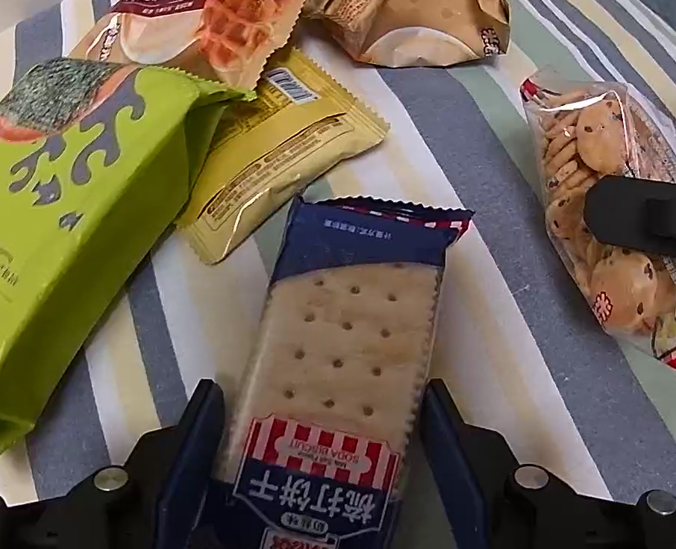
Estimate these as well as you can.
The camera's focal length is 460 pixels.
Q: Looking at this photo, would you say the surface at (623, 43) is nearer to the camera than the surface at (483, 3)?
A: No.
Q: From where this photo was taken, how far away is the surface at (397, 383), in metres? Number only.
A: 0.096
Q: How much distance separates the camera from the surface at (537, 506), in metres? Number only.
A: 0.066
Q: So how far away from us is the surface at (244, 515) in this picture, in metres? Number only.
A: 0.085
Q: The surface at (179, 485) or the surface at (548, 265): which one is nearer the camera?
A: surface at (179, 485)
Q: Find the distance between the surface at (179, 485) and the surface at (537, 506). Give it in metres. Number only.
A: 0.065
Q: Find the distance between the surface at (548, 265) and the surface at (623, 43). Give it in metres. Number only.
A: 0.170
